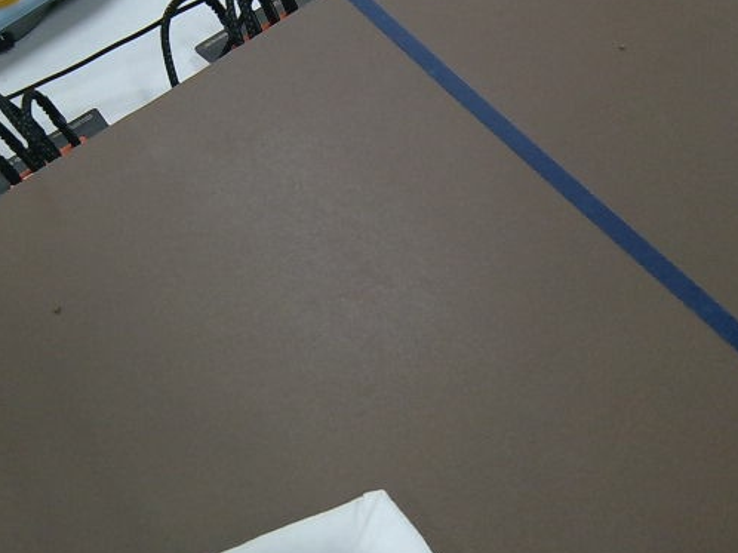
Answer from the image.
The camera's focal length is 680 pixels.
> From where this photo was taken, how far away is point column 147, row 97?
Its depth is about 49.4 cm.
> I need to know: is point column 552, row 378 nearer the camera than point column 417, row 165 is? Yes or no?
Yes.
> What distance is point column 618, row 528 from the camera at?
Close to 24.0 cm.
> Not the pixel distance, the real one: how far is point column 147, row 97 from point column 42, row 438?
Just about 29.4 cm.
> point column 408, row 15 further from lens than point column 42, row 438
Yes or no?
Yes.
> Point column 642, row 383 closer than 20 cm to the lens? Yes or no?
No.
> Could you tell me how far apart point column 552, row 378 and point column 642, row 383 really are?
The distance is about 3.3 cm.
